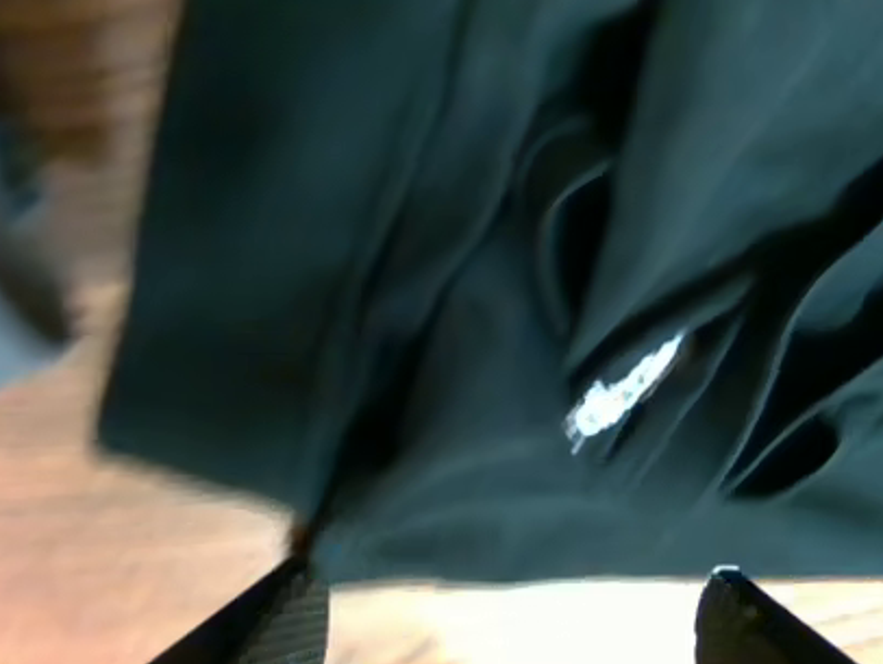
What's the left-right separation from the fingertips to the cloth at (827, 166)? No need to be exact. Tell me briefly.
Should be 9 centimeters to the right.
What's the approach distance from the fingertips to the cloth at (827, 166)? No need to be exact. Tell me briefly.
The cloth at (827, 166): 12 centimeters.
wrist view, how much up or down to line the jaws with the cloth at (827, 166)? No need to be exact. Tell me briefly.
Around 3 centimeters up, I think.
